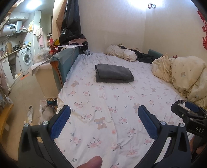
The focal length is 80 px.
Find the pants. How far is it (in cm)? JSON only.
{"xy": [114, 75], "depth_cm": 57.9}
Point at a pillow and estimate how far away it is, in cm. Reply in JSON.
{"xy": [121, 53], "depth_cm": 121.4}
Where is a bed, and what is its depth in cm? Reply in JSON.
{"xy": [116, 129], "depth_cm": 29.1}
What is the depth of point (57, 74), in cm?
45.1
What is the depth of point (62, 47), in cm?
77.0
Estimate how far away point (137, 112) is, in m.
0.368
